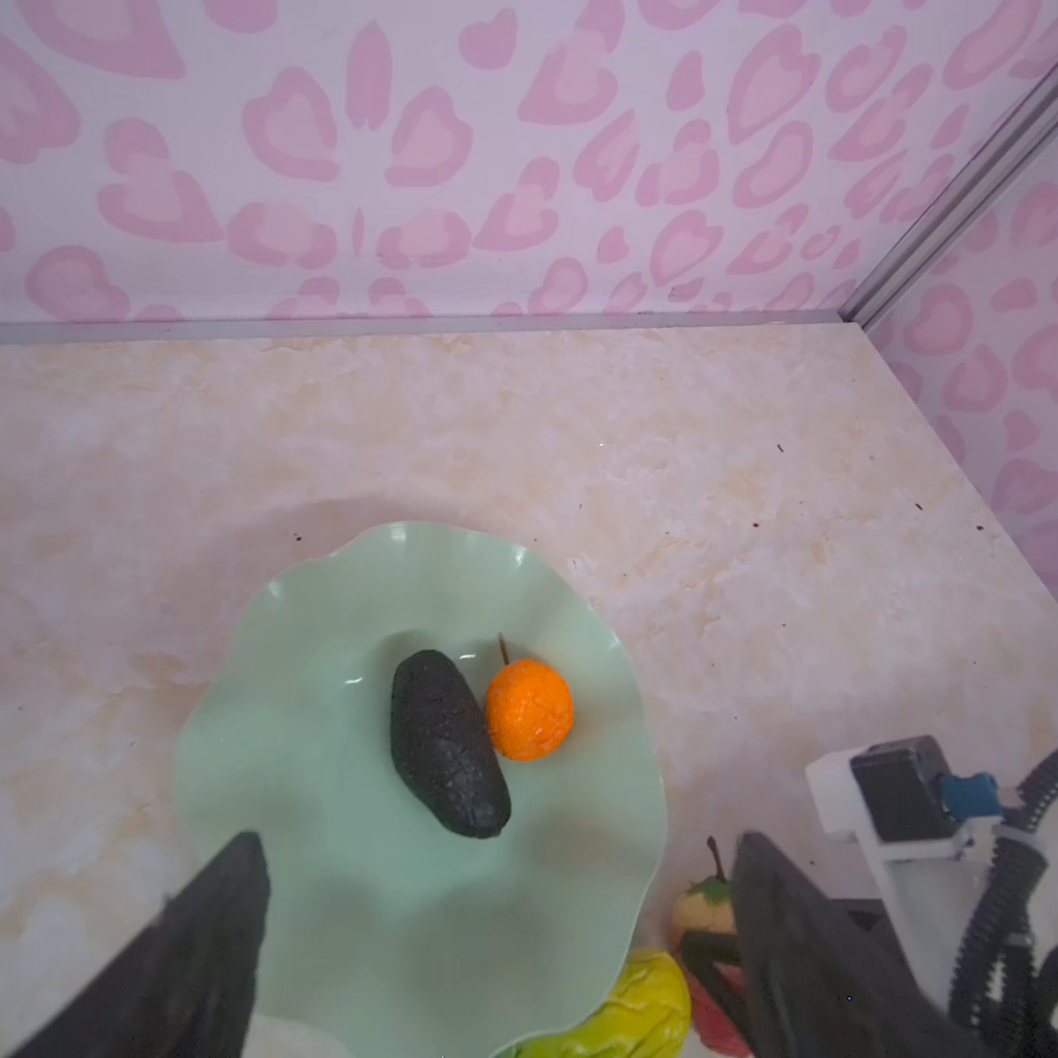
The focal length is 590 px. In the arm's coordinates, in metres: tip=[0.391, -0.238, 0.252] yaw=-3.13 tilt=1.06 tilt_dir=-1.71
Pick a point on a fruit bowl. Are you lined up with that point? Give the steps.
Fruit bowl: at (443, 942)
Where the gripper would land, going straight down: (364, 916)
Offset right in the image ~ 0.038 m
Offset up in the image ~ -0.009 m
Image right, in the arm's axes = (cos(yaw), sin(yaw)) = (cos(-3.13), sin(-3.13)) = (-1.000, -0.012)
Image up, in the arm's axes = (-sin(yaw), cos(yaw)) = (0.012, -1.000)
Move = offset right * image right + offset up * image up = 0.038 * (-1.000, -0.012) + (-0.009) * (0.012, -1.000) = (-0.038, 0.009) m
New position = tip + move = (0.391, -0.238) + (-0.038, 0.009) = (0.353, -0.229) m
Length of the move = sqrt((-0.038)**2 + 0.009**2) = 0.039 m
Lined up (within 0.02 m)? 0.039 >= 0.02, so no
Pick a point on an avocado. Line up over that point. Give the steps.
Avocado: at (443, 743)
Where the gripper would land, going straight down: (364, 916)
Offset right in the image ~ 0.028 m
Offset up in the image ~ 0.067 m
Image right, in the arm's axes = (cos(yaw), sin(yaw)) = (cos(-3.13), sin(-3.13)) = (-1.000, -0.012)
Image up, in the arm's axes = (-sin(yaw), cos(yaw)) = (0.012, -1.000)
Move = offset right * image right + offset up * image up = 0.028 * (-1.000, -0.012) + 0.067 * (0.012, -1.000) = (-0.027, -0.067) m
New position = tip + move = (0.391, -0.238) + (-0.027, -0.067) = (0.364, -0.305) m
Length of the move = sqrt((-0.027)**2 + (-0.067)**2) = 0.072 m
Lined up before the move (within 0.02 m)? 0.072 >= 0.02, so no
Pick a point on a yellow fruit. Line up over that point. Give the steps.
Yellow fruit: at (649, 1011)
Where the gripper would land, going straight down: (364, 916)
Offset right in the image ~ 0.128 m
Offset up in the image ~ -0.034 m
Image right, in the arm's axes = (cos(yaw), sin(yaw)) = (cos(-3.13), sin(-3.13)) = (-1.000, -0.012)
Image up, in the arm's axes = (-sin(yaw), cos(yaw)) = (0.012, -1.000)
Move = offset right * image right + offset up * image up = 0.128 * (-1.000, -0.012) + (-0.034) * (0.012, -1.000) = (-0.128, 0.032) m
New position = tip + move = (0.391, -0.238) + (-0.128, 0.032) = (0.263, -0.206) m
Length of the move = sqrt((-0.128)**2 + 0.032**2) = 0.132 m
Lined up before the move (within 0.02 m)? 0.132 >= 0.02, so no
